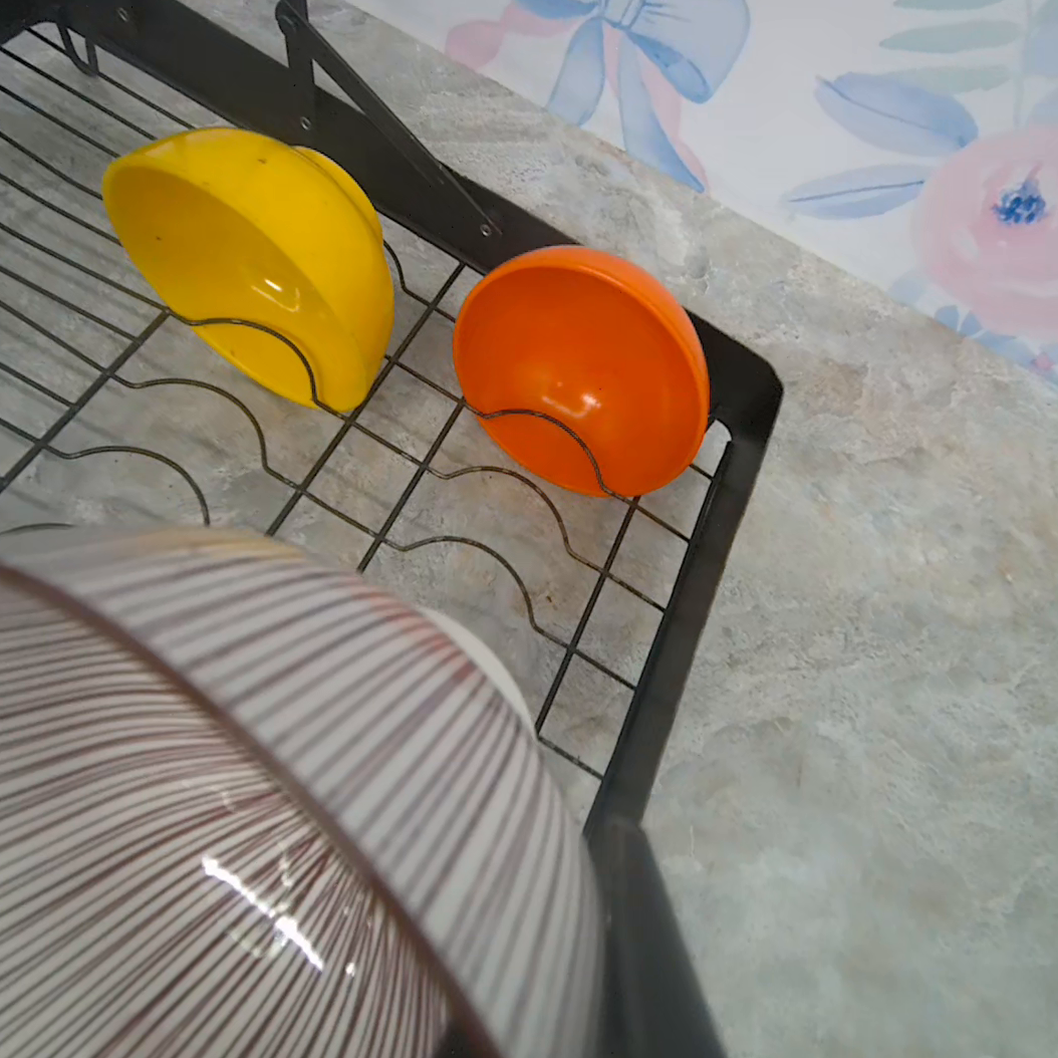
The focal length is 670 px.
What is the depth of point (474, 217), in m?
0.311
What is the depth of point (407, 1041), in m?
0.111
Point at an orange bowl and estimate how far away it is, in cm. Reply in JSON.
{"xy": [580, 368], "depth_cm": 29.8}
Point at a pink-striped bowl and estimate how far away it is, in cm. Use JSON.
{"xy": [164, 795], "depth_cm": 11.7}
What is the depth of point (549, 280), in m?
0.257
